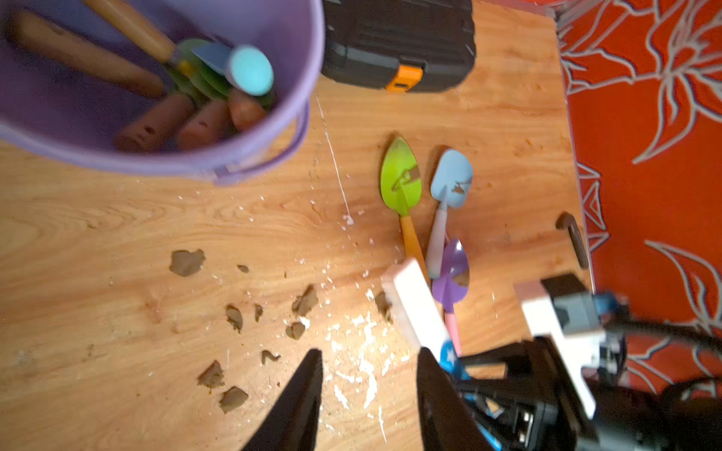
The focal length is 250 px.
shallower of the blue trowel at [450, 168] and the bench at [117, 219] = the bench
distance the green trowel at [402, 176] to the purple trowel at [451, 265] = 0.160 m
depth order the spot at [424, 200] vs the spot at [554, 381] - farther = the spot at [424, 200]
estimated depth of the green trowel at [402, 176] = 0.392 m
